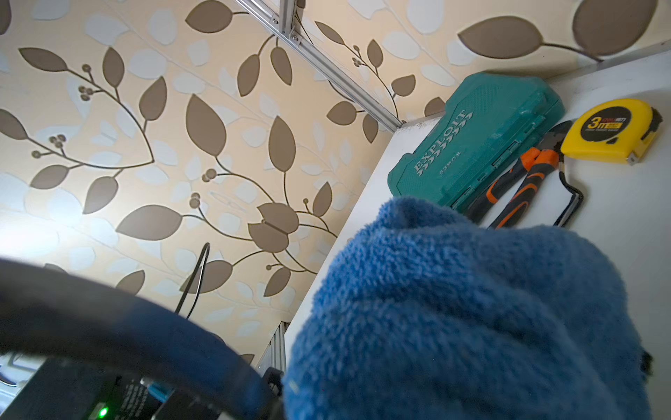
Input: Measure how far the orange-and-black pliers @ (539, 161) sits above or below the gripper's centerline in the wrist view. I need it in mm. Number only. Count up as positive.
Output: 9
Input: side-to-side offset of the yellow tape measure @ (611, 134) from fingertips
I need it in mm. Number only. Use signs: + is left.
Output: -250
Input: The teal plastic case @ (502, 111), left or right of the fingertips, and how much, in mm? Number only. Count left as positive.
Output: -207
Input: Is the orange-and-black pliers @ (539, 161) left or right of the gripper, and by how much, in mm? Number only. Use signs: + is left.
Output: -227
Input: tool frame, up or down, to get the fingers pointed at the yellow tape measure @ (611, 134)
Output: up
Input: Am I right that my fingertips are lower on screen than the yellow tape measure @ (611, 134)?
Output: yes
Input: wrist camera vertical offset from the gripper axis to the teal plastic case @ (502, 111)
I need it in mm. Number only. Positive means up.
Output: 53
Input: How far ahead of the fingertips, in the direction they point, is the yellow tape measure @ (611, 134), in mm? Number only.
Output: 161
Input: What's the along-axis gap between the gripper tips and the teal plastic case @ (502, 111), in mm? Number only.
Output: 264
